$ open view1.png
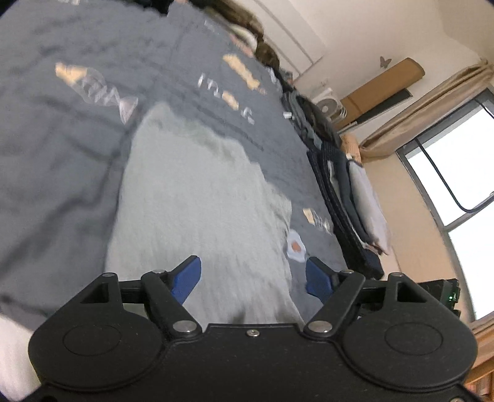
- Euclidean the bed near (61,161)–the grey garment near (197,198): 13.7 cm
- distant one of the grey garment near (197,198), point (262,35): point (262,35)
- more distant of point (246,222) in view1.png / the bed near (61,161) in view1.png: point (246,222) in view1.png
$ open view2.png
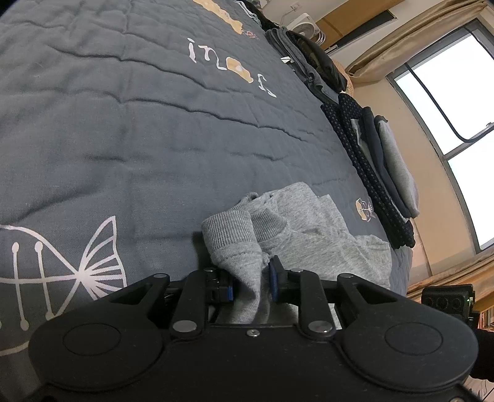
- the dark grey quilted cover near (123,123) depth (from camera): 12.0 cm
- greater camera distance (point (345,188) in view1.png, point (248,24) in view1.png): point (248,24) in view1.png
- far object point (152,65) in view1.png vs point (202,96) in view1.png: point (202,96) in view1.png
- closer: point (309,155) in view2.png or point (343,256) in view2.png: point (343,256) in view2.png
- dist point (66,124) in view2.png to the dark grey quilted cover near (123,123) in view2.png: 3.8 cm
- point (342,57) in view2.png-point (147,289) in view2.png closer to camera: point (147,289) in view2.png
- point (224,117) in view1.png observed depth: 44.7 cm
